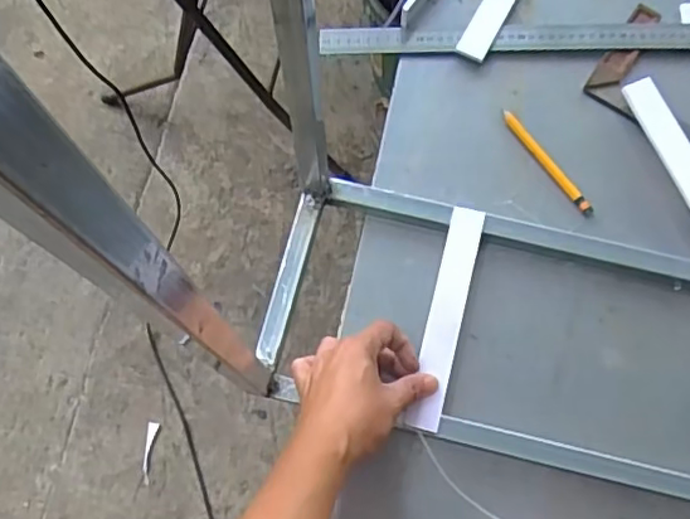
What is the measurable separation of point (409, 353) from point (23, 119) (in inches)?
18.56

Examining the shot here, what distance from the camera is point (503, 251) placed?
2.097ft

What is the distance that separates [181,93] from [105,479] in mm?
814

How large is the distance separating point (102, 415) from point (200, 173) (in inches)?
20.78

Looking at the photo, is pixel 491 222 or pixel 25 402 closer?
pixel 491 222

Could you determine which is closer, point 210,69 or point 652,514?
point 652,514

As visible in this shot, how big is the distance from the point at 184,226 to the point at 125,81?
41.1cm

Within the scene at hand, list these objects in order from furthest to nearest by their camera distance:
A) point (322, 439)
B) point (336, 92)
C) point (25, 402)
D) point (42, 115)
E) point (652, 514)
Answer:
point (336, 92) > point (25, 402) > point (652, 514) > point (322, 439) > point (42, 115)

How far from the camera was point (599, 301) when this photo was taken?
63.2cm

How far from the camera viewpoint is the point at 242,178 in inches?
58.85

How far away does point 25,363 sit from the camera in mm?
1378

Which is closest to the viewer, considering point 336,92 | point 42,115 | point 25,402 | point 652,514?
point 42,115

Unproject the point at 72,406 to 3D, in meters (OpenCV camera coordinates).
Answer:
(-0.528, 0.284, 1.360)

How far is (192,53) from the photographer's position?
5.041 feet

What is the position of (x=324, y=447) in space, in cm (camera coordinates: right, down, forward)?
(-1.4, 12.9, 48.1)

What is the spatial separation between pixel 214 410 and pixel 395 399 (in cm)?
90.1

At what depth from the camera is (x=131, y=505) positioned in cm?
131.1

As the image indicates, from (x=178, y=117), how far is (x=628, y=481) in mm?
1222

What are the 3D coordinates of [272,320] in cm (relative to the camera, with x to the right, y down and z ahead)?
(-6.3, 5.3, 61.2)

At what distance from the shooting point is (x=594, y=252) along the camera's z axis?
0.64 metres

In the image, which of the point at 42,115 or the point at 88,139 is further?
the point at 88,139

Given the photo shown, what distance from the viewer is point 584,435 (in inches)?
24.36

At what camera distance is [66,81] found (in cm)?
157.3
